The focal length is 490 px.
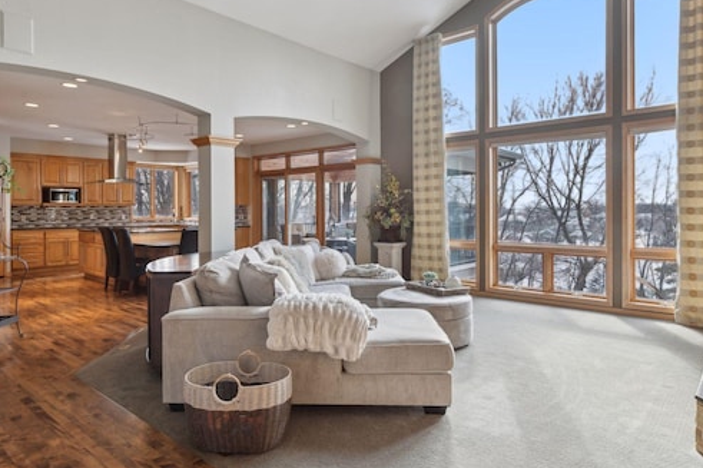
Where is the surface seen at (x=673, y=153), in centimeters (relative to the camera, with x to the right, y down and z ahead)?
(332, -83, 511)

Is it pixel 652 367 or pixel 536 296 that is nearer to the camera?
pixel 652 367

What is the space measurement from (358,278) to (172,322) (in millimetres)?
2627

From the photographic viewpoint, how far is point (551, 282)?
594cm

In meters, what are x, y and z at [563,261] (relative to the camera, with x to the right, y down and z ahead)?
(2.50, 0.31, 5.88)

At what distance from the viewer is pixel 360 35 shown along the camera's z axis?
6.19 meters

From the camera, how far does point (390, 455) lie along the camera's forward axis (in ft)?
7.67

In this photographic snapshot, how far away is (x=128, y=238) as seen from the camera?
6405 millimetres

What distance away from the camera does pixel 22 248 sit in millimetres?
8492

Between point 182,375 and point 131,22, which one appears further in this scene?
point 131,22

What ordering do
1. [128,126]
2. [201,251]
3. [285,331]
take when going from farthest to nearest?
[128,126]
[201,251]
[285,331]

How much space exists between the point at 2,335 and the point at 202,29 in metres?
3.46

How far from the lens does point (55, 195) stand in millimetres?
9130

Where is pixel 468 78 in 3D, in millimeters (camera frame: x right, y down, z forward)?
(1566, -2090, 6538)

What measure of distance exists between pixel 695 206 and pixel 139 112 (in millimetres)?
6896

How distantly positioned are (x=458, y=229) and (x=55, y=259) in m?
7.19

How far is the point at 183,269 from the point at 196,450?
4.95 ft

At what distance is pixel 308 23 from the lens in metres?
5.61

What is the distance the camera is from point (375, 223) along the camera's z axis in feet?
22.9

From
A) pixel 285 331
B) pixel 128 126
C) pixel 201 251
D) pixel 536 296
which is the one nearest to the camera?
pixel 285 331

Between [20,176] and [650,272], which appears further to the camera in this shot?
[20,176]

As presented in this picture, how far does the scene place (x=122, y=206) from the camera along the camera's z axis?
10354 millimetres

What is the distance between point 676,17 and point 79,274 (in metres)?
9.66
